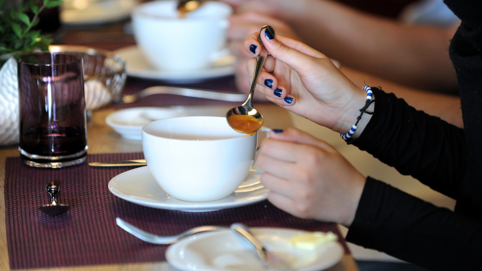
I'm wondering whether the white teacup @ (198, 156) is less wide than 140 mm. (Y/N)
Answer:
Y
Estimate the real-world distance between the white teacup @ (198, 156) and the small white dish @ (159, 199).
Answer:
About 67 mm, straight-line.
Report the longest visible dimension of the purple drinking glass @ (52, 110).
Answer:
Approximately 129 mm.
What is the distance between the woven dark red placemat @ (101, 213) and the purple drinking glass @ (52, 110), measured point to point?
Answer:
roughly 163 mm
Could you tell me whether the purple drinking glass @ (52, 110) would fit into a gap 33 mm wide? (Y/N)
Answer:
N
What size is the small white dish @ (159, 199) along its longest edge?
Answer:
It measures roughly 158 mm.
Estimate the camera's range to the white teacup @ (198, 156).
Answer:
The depth is 653 mm.
